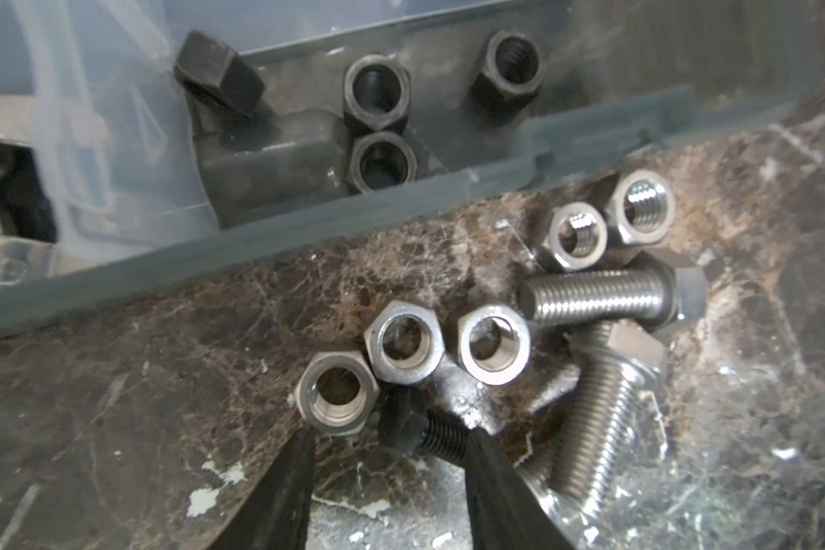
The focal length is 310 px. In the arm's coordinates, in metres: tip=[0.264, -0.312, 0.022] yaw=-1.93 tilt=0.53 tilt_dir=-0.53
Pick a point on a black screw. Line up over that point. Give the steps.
Black screw: pixel (414, 428)
Where the gripper would land: (386, 451)
Offset right in the picture: about 0.008 m
Offset up in the picture: about 0.006 m
Picture right, in the arm's axes = (cos(yaw), sin(yaw)) = (cos(-1.93), sin(-1.93)) = (-0.352, -0.936)
Picture up, in the arm's axes = (-sin(yaw), cos(yaw)) = (0.936, -0.352)
Move = offset right * picture right + offset up * picture up = 0.008 * (-0.352, -0.936) + 0.006 * (0.936, -0.352) = (0.003, -0.010) m
Target = tip + move = (0.264, -0.312) + (0.003, -0.010) = (0.267, -0.322) m
Length of the move = sqrt(0.003^2 + (-0.010)^2) = 0.010 m
Lined up before moving (within 0.02 m)? 0.010 < 0.02, so yes
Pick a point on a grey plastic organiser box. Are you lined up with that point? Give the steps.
Grey plastic organiser box: pixel (675, 68)
Where the gripper would land: (386, 451)
Offset right in the picture: about 0.084 m
Offset up in the picture: about 0.105 m
Picture right, in the arm's axes = (cos(yaw), sin(yaw)) = (cos(-1.93), sin(-1.93)) = (-0.352, -0.936)
Picture up, in the arm's axes = (-sin(yaw), cos(yaw)) = (0.936, -0.352)
Move = offset right * picture right + offset up * picture up = 0.084 * (-0.352, -0.936) + 0.105 * (0.936, -0.352) = (0.069, -0.116) m
Target = tip + move = (0.264, -0.312) + (0.069, -0.116) = (0.333, -0.428) m
Length of the move = sqrt(0.069^2 + (-0.116)^2) = 0.135 m
Lined up (within 0.02 m)? 0.135 >= 0.02, so no
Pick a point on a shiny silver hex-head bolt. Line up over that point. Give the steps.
Shiny silver hex-head bolt: pixel (656, 293)
Where the gripper would land: (386, 451)
Offset right in the picture: about 0.085 m
Offset up in the picture: about 0.044 m
Picture right, in the arm's axes = (cos(yaw), sin(yaw)) = (cos(-1.93), sin(-1.93)) = (-0.352, -0.936)
Picture up, in the arm's axes = (-sin(yaw), cos(yaw)) = (0.936, -0.352)
Move = offset right * picture right + offset up * picture up = 0.085 * (-0.352, -0.936) + 0.044 * (0.936, -0.352) = (0.011, -0.095) m
Target = tip + move = (0.264, -0.312) + (0.011, -0.095) = (0.275, -0.407) m
Length of the move = sqrt(0.011^2 + (-0.095)^2) = 0.096 m
Lined up before moving (within 0.02 m)? 0.096 >= 0.02, so no
